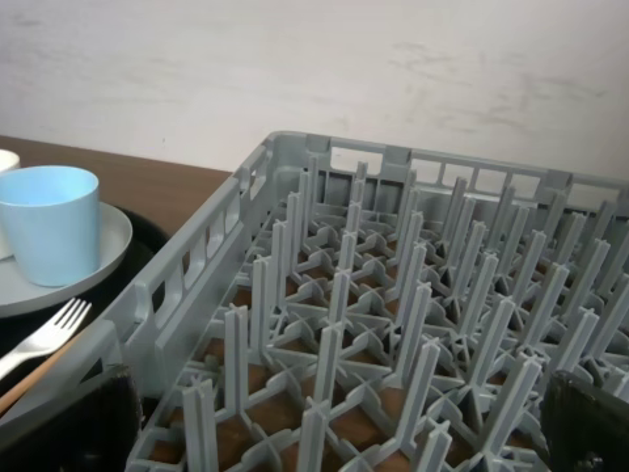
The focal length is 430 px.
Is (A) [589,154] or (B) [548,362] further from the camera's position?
(A) [589,154]

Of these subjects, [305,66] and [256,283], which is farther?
[305,66]

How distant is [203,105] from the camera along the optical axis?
2.036 feet

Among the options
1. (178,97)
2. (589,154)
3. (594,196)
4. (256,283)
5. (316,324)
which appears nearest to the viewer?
(256,283)

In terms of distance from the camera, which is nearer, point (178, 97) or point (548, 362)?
point (548, 362)

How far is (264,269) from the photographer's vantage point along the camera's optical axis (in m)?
0.295

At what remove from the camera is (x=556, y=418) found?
0.284ft

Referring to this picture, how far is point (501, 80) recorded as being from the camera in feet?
1.729

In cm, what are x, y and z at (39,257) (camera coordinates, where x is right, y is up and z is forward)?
(-22.3, -1.8, 35.7)

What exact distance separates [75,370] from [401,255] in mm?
322

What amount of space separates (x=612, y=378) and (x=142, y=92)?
25.74 inches

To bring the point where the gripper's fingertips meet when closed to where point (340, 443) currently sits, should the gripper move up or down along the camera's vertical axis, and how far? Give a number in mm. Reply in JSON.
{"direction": "down", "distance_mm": 89}

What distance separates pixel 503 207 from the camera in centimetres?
45.5

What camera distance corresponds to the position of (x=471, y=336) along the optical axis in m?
0.343

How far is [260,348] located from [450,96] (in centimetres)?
41.7

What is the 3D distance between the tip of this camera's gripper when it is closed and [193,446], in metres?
0.137

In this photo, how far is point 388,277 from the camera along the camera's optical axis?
414 millimetres

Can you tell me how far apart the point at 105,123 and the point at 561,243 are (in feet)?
2.129

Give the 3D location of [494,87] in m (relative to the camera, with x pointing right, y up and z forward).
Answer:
(0.232, 0.192, 0.532)

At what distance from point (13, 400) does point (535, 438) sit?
33.4 centimetres

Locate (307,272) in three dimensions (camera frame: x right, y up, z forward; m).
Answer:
(-0.006, -0.035, 0.411)

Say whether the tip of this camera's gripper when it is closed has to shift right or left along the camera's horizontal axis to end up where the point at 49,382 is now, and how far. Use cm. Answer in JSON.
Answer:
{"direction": "left", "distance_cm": 11.3}

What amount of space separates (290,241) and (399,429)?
0.195 metres

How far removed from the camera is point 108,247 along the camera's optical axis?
0.408m

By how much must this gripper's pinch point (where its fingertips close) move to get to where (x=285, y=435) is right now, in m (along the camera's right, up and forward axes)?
(-0.022, -0.082, 0.155)

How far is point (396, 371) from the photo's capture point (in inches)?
12.05

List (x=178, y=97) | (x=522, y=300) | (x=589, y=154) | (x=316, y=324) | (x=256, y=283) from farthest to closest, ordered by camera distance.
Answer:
1. (x=178, y=97)
2. (x=589, y=154)
3. (x=522, y=300)
4. (x=316, y=324)
5. (x=256, y=283)
